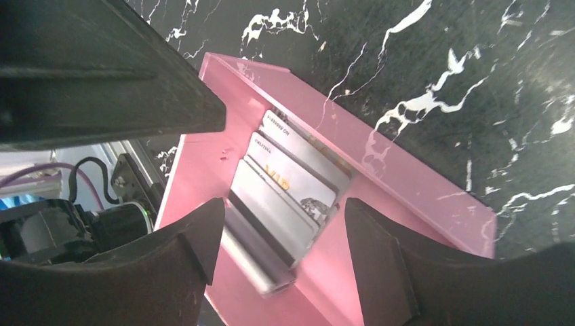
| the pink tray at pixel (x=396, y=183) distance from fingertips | 6.0 cm |
